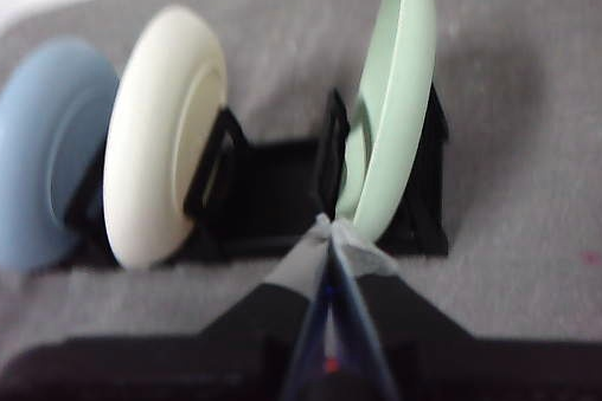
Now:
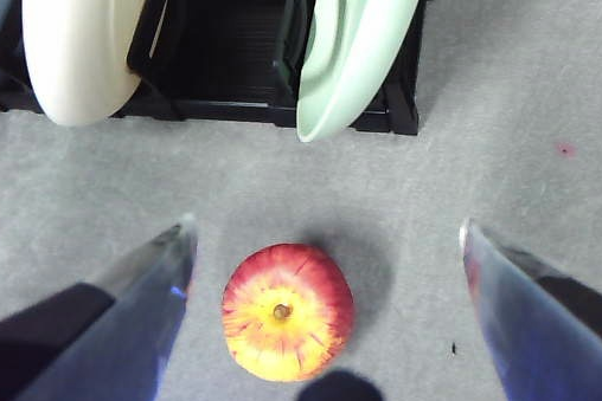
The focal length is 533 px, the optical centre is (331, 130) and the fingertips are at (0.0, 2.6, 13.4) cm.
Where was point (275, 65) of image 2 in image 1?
[311, 195]
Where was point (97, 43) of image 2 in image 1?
[161, 189]
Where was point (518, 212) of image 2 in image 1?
[555, 321]
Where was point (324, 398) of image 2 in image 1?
out of view
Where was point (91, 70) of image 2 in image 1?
[155, 213]
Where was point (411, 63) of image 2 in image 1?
[433, 188]
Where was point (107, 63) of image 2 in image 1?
[168, 208]
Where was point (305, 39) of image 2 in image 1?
[337, 178]
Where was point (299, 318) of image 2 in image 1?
out of view
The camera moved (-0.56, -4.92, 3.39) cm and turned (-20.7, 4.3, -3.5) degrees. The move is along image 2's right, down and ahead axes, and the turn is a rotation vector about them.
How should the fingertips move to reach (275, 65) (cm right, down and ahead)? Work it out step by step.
Match in image 1: (311, 195)
Lens distortion: small
Without the rotation = (311, 195) rotated by (20.7, -4.3, 3.5) degrees = (271, -3)
Shift in y = -3 - 65 = -68 px
Pixels from centre = -3 - 130 = -133 px
Depth = (focal length * move down - pixels from centre * move ahead) / shift = (533 * (-4.92) - (-133) * 3.39) / (-68) = (-2622.36 - (-450.87)) / (-68) = -2171.49 / (-68) = 31.9 cm
Right of the camera = (x - centre x) * depth / focal length = (275 - 331) * 31.9 / 533 = -3.4 cm
Down from the camera = (y - centre y) * depth / focal length = (65 - 130) * 31.9 / 533 = -3.9 cm
Offset = (right, down, depth) - fingertips = (-3.4, -3.9, 31.9) - (0.0, 2.6, 13.4) = (-3.4, -6.5, 18.5) cm
Would the fingertips close on that exact spot? no
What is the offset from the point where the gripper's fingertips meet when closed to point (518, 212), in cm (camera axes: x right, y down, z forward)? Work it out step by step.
Match in image 1: (555, 321)
Lens distortion: small
Without the rotation = (555, 321) rotated by (20.7, -4.3, 3.5) degrees = (492, 129)
Shift in y = 129 - 212 = -83 px
Pixels from centre = 129 - 130 = -1 px
Depth = (focal length * move down - pixels from centre * move ahead) / shift = (533 * (-4.92) - (-1) * 3.39) / (-83) = (-2622.36 - (-3.39)) / (-83) = -2618.97 / (-83) = 31.6 cm
Right of the camera = (x - centre x) * depth / focal length = (518 - 331) * 31.6 / 533 = 11.1 cm
Down from the camera = (y - centre y) * depth / focal length = (212 - 130) * 31.6 / 533 = 4.9 cm
Offset = (right, down, depth) - fingertips = (11.1, 4.9, 31.6) - (0.0, 2.6, 13.4) = (11.1, 2.3, 18.2) cm
Would the fingertips close on that exact spot? no
